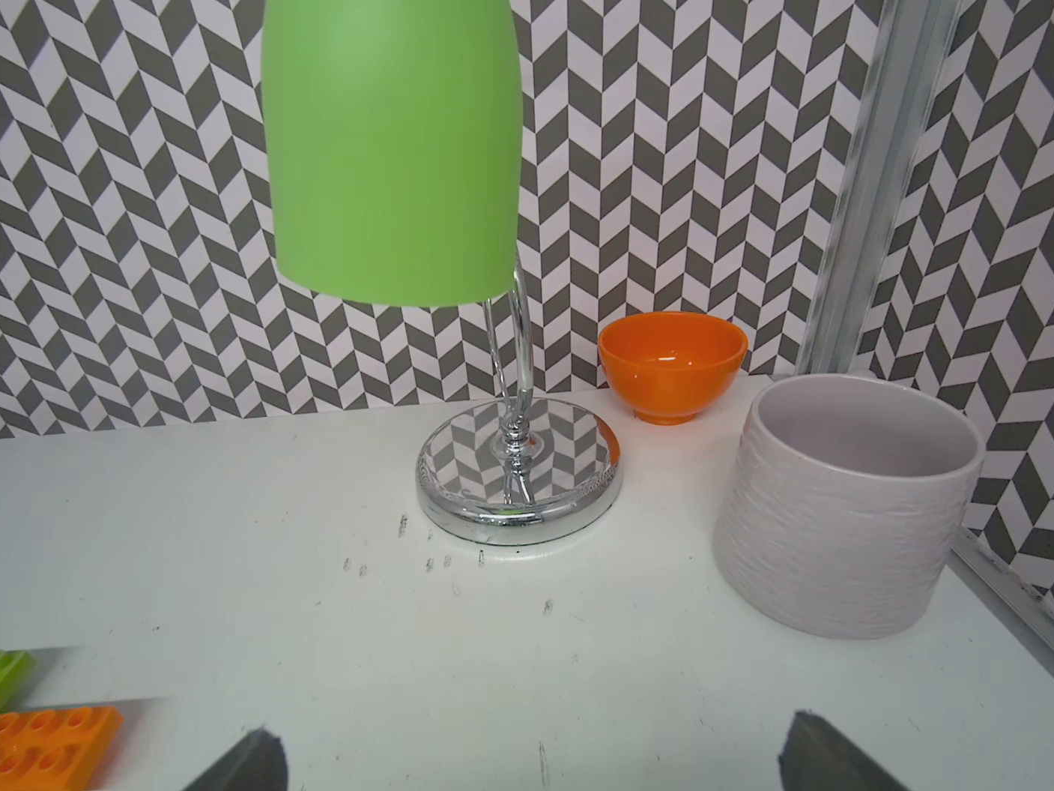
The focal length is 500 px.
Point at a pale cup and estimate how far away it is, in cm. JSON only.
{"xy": [849, 502], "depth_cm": 20.5}
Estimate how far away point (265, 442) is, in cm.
44.0
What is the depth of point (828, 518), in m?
0.21
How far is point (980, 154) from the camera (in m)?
0.32
